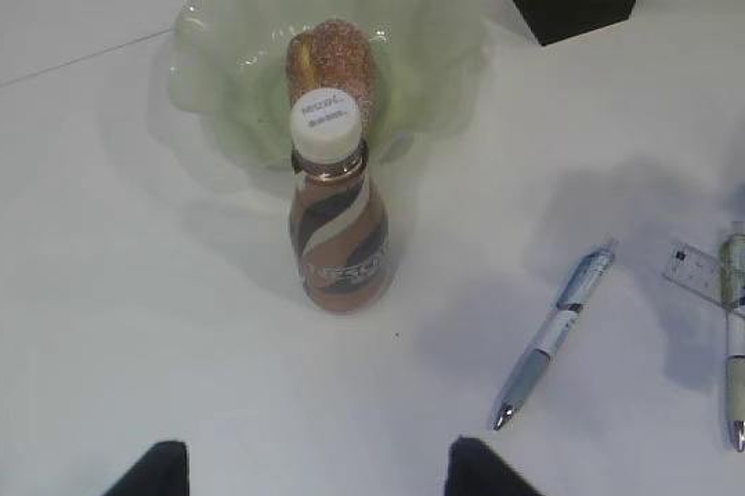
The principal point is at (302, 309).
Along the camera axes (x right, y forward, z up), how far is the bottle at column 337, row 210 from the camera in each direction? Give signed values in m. (0.017, 0.342, 0.050)
